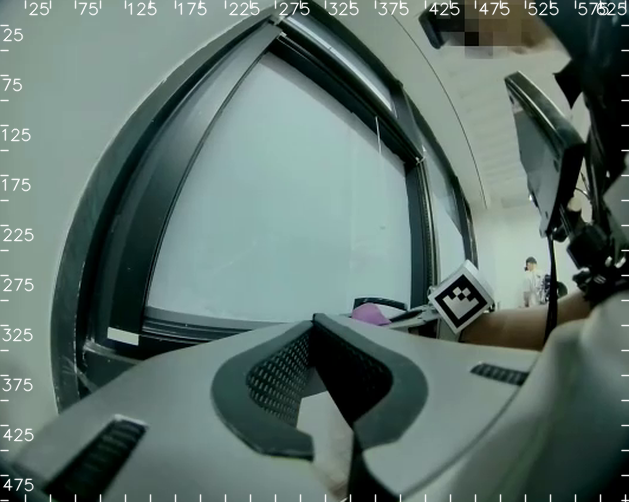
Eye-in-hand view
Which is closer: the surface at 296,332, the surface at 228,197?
The surface at 296,332.
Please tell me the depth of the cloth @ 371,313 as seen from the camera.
Roughly 0.309 m.
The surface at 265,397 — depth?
Roughly 0.067 m.
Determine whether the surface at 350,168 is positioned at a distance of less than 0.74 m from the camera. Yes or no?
Yes.
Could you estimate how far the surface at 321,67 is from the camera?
Roughly 0.392 m.
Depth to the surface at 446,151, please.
Roughly 1.405 m.
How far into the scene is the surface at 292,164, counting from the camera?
Roughly 0.375 m.
